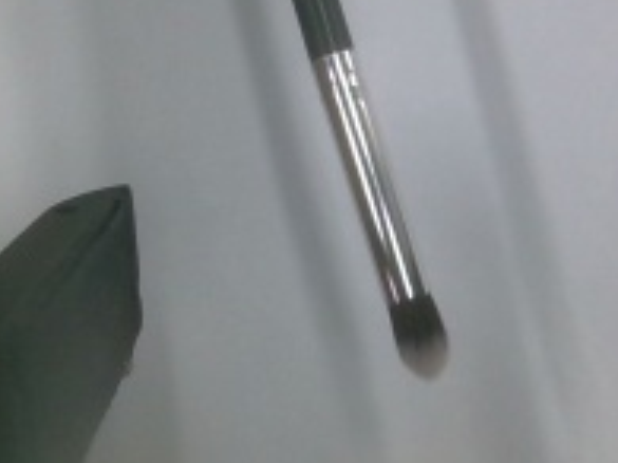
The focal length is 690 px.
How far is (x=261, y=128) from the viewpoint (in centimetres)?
16.8

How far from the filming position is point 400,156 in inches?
6.45

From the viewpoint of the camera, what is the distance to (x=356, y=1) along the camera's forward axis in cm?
16.7

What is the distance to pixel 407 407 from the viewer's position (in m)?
0.161

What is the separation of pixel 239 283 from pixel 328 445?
43mm

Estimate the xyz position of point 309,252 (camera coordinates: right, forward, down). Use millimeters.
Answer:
(0, 165, 5)

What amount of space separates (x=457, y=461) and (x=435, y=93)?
0.085 meters

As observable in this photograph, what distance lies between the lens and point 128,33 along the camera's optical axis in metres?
0.173

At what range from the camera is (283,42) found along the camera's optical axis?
0.554ft

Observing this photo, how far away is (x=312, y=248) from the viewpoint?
16.5 centimetres

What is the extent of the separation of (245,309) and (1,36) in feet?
0.311

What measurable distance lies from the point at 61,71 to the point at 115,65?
14 millimetres

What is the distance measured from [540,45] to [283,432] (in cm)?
11.0

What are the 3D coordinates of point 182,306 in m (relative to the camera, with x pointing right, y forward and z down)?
(-0.030, 0.167, 0.018)

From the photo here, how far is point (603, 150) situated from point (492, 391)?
0.062 m

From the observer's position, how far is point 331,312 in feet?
0.537

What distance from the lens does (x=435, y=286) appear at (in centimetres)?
16.1

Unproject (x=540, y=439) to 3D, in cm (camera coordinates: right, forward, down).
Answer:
(5.2, 15.7, 4.7)
